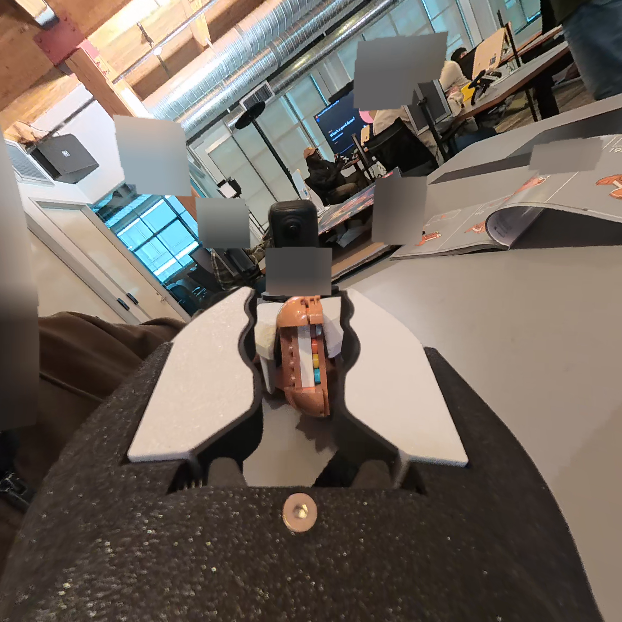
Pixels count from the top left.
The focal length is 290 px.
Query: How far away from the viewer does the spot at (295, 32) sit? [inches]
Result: roughly 174.2 in
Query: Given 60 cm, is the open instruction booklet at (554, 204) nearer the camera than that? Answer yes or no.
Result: yes
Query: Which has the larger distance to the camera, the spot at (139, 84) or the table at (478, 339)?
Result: the spot at (139, 84)
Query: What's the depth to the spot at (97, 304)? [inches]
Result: roughly 110.9 in
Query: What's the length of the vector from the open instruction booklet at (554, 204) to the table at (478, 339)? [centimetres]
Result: roughly 14.1 cm
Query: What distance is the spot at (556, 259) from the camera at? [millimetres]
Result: roughly 276 mm
